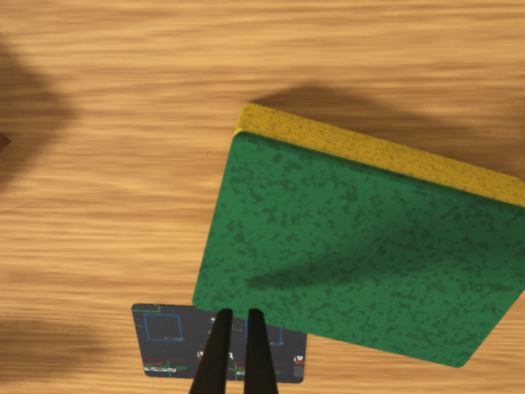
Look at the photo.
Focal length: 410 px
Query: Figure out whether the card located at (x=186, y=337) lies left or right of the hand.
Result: Left
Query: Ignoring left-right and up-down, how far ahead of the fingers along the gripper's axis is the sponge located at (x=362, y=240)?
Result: 0.4in
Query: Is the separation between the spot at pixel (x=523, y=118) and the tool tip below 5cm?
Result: Nope
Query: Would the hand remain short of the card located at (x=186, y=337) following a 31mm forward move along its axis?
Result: Yep
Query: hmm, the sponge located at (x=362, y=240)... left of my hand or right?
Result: Right
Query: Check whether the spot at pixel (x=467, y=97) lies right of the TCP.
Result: Yep
